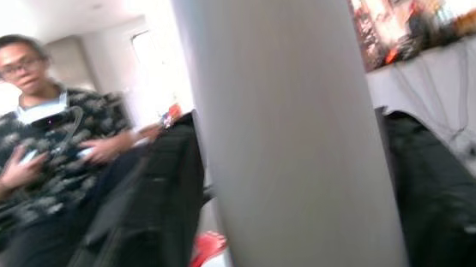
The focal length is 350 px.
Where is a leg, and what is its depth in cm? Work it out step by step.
Position in the image: (275, 100)
Edges: (196, 108), (363, 72)
Apparent span = √((363 - 196)² + (108 - 72)²) = 171 px
Actual span ≈ 3.2 cm
Distance from the camera = focal length · actual span / apparent span = 350 · 3.2 / 171 = 6.5 cm
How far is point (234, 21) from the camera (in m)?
0.063
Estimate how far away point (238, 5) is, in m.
0.063
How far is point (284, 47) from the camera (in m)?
0.062
